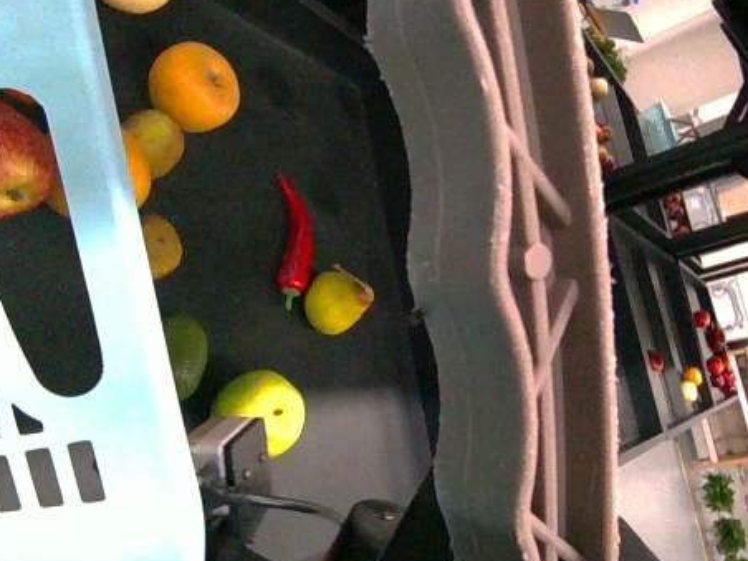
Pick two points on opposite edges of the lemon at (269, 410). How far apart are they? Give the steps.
Actual span ≈ 7.6 cm
Edge pixels: (231, 382), (300, 433)
Apparent span = sqrt((300 - 231)^2 + (433 - 382)^2) = 86 px
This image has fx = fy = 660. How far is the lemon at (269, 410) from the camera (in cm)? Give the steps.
Distance from the camera = focal length * actual span / apparent span = 660 * 7.6 / 86 = 58.3 cm
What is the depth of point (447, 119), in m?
0.066
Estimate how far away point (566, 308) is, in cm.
7.0
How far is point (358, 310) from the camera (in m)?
0.736
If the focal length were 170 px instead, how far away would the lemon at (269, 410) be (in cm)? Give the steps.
Distance from the camera = focal length * actual span / apparent span = 170 * 7.6 / 86 = 15.0 cm
